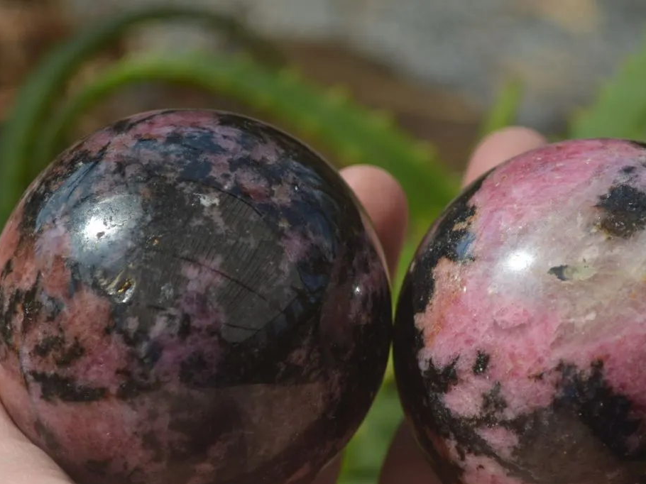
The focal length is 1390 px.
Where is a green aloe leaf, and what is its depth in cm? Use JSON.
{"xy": [293, 113], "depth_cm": 34.3}
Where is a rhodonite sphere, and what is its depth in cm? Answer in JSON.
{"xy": [600, 346], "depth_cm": 21.0}
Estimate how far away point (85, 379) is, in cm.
21.2
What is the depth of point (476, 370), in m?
0.22
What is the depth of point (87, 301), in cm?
21.1
